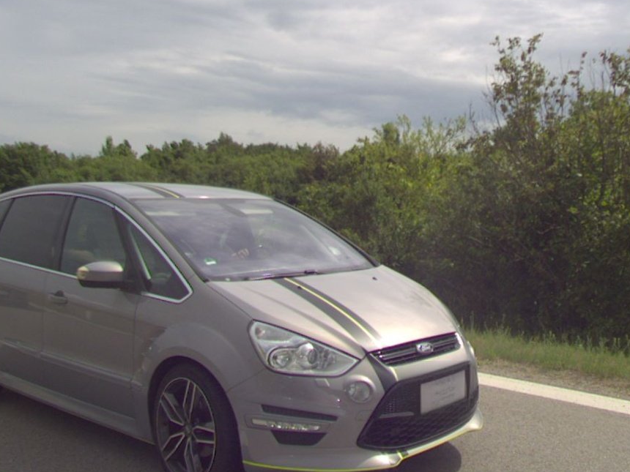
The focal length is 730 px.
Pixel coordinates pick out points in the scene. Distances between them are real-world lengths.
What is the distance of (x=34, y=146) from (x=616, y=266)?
7157 centimetres

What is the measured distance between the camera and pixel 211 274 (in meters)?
4.79

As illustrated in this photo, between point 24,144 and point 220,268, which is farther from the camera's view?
point 24,144

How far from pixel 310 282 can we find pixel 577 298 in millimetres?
7442

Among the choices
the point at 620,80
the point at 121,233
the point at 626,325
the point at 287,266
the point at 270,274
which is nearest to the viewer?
the point at 270,274

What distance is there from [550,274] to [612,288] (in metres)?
1.00

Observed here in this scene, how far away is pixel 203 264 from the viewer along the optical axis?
4.83 meters

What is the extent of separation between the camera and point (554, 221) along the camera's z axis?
11464mm

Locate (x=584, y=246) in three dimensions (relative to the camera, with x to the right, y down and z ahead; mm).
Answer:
(4085, 163, 10775)

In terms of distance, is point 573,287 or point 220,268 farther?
point 573,287

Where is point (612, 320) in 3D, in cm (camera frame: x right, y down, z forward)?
(472, 129, 1133)

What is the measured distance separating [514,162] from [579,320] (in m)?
3.26

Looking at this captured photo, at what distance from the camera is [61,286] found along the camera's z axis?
476cm

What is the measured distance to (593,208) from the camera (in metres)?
11.3

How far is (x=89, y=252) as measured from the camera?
483 centimetres

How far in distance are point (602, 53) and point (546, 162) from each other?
190cm

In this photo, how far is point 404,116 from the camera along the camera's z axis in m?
18.4

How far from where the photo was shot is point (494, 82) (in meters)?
13.1

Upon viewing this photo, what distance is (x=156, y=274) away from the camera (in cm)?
464

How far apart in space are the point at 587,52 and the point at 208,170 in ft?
207

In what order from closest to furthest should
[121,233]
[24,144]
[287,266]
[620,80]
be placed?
[287,266]
[121,233]
[620,80]
[24,144]

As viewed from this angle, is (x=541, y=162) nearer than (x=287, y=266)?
No

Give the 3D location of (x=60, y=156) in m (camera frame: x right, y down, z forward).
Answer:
(-25.53, -7.87, 75.76)
